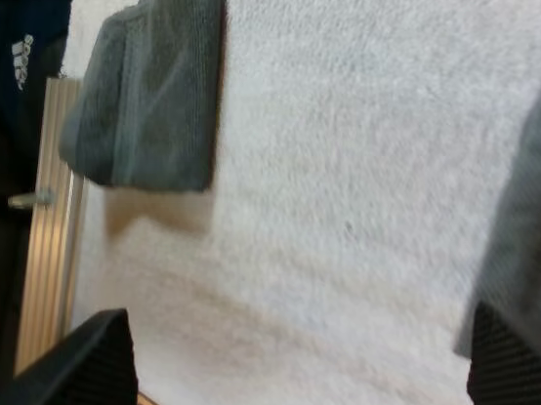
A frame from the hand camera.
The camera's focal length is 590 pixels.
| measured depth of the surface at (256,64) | 0.413 meters |
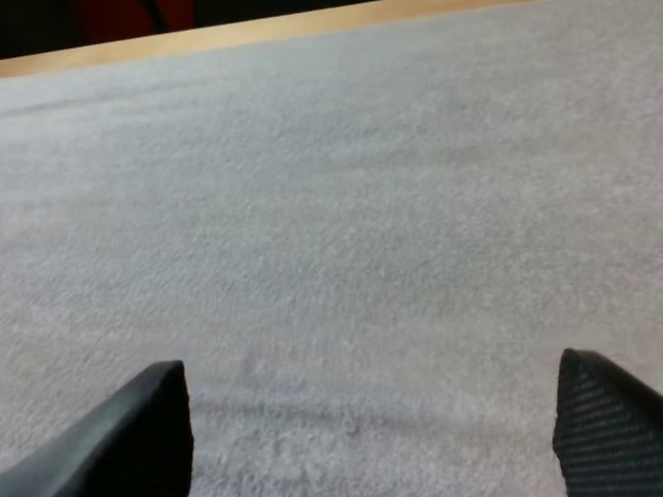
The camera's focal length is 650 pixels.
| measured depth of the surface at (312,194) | 0.525 meters |
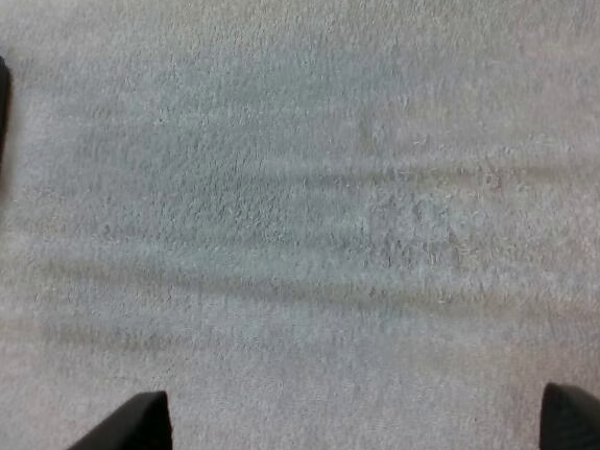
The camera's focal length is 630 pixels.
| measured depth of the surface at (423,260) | 0.358 meters |
